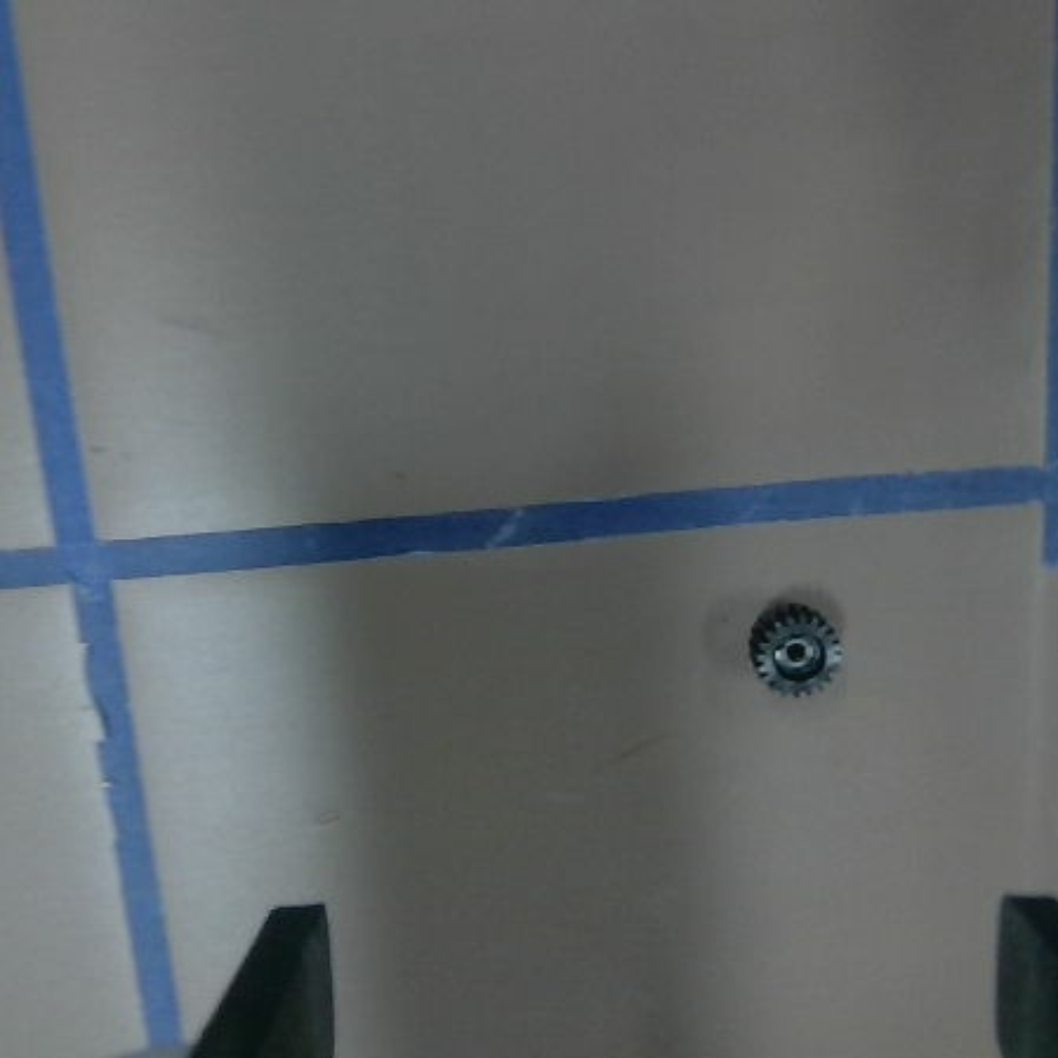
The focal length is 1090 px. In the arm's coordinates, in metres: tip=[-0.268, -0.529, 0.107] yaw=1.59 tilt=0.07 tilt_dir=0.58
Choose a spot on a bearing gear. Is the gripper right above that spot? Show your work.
Bearing gear: at (792, 644)
Where the gripper would land: (604, 674)
Error right in the picture ≈ 0.048 m
Error up in the picture ≈ 0.008 m
Picture right, in the arm's axes = (cos(yaw), sin(yaw)) = (cos(1.59), sin(1.59)) = (-0.019, 1.000)
Picture up, in the arm's axes = (-sin(yaw), cos(yaw)) = (-1.000, -0.019)
Move = error right * picture right + error up * picture up = 0.048 * (-0.019, 1.000) + 0.008 * (-1.000, -0.019) = (-0.009, 0.048) m
Target = tip + move = (-0.268, -0.529) + (-0.009, 0.048) = (-0.277, -0.481) m
Distance to move = sqrt((-0.009)^2 + 0.048^2) = 0.049 m
Lined up (within 0.02 m)? 0.049 >= 0.02, so no
